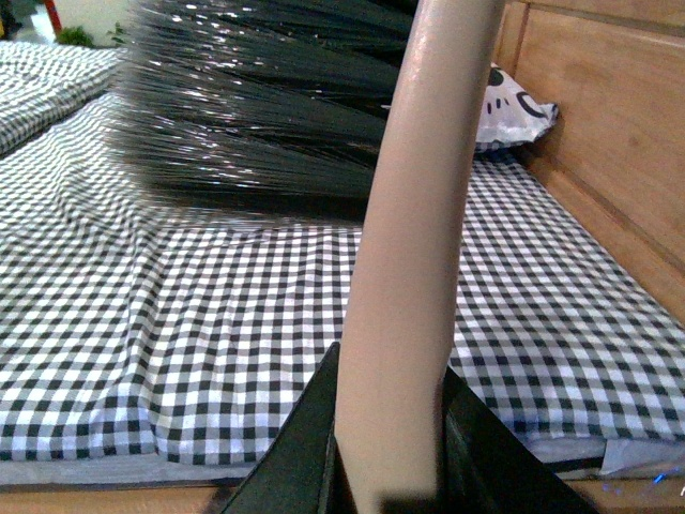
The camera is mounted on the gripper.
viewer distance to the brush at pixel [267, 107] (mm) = 122
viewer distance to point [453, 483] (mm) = 78
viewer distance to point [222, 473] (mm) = 389
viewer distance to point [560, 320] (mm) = 458
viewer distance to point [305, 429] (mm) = 74
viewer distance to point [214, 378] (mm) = 398
